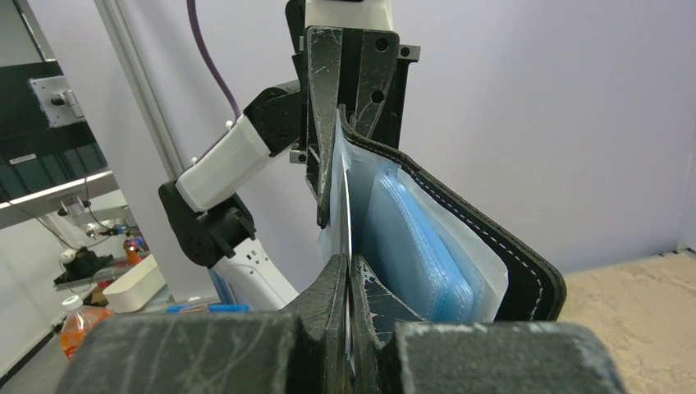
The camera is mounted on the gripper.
Are the camera and the surface at (361, 315) separated by more than 0.048 meters? Return a boolean.
True
how far apart the surface at (78, 20) and the surface at (652, 151)
I need it in m. Answer in a sentence.
Between the surface at (78, 20) and the surface at (652, 151), the distance is 1.237 meters.
Could you work out the distance between the surface at (520, 16) and the surface at (171, 145) (m)? Answer in a sentence.
From the surface at (520, 16) to the surface at (171, 145) it is 0.699 meters.
What distance is the surface at (652, 151) from the camera at (m)? Answer in a sentence.
From the lens, the surface at (652, 151) is about 0.726 meters away.
Need depth of the surface at (643, 116) from the camera. I need it in m. Answer in a sentence.
The camera is separated from the surface at (643, 116) by 0.699 meters.
What is the depth value of the surface at (171, 145) (m)? Answer in a sentence.
From the viewpoint of this photo, the surface at (171, 145) is 0.701 meters away.
How far away does the surface at (78, 20) sit from the point where this was shot (m)? Answer in a sentence.
In this image, the depth of the surface at (78, 20) is roughly 0.752 meters.
camera to the surface at (236, 99) distance pls
I need it in m. Answer in a sentence.
Along the camera's viewing axis, the surface at (236, 99) is 0.685 meters out.
